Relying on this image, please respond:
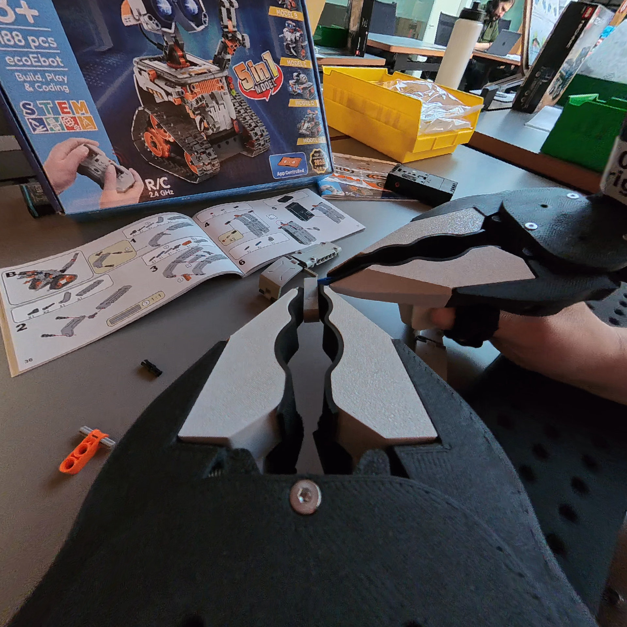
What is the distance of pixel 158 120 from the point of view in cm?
26.8

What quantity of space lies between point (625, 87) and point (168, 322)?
1.82 m

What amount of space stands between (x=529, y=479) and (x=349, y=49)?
2677 millimetres

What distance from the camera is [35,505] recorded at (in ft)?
0.46

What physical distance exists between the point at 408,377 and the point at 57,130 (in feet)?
1.15

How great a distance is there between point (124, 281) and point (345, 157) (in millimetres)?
447

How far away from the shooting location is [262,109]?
314mm

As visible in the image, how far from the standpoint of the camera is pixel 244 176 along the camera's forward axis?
0.32 meters

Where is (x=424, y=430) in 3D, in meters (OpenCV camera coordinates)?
(0.028, 0.029, 0.065)

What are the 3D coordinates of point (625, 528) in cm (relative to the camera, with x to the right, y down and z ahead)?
(20.4, 14.1, 17.2)

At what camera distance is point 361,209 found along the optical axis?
38.9 centimetres

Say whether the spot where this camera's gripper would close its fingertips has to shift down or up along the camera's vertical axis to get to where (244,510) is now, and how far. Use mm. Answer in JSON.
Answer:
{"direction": "down", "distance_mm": 50}

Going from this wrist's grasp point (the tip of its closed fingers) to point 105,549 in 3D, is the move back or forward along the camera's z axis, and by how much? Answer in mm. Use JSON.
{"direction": "back", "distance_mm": 109}

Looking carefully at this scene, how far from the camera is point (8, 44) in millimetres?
213

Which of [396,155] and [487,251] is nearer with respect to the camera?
[487,251]

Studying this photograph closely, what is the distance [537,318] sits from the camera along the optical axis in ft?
0.53

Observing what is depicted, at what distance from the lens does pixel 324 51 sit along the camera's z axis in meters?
1.82

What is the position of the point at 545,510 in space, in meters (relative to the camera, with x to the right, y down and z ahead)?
(0.129, 0.110, 0.146)

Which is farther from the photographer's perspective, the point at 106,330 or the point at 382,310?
the point at 382,310

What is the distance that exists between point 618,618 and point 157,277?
0.38 meters

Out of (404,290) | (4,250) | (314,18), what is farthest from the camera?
(314,18)

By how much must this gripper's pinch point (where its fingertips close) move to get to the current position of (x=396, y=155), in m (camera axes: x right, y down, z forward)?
(0.169, -0.305, 0.378)

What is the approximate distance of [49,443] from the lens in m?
0.16

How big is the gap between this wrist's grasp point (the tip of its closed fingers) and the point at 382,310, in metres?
0.13

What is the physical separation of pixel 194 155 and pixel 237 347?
11.39 inches

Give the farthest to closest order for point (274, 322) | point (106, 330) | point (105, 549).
point (106, 330) → point (274, 322) → point (105, 549)

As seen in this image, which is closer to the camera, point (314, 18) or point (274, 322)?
point (274, 322)
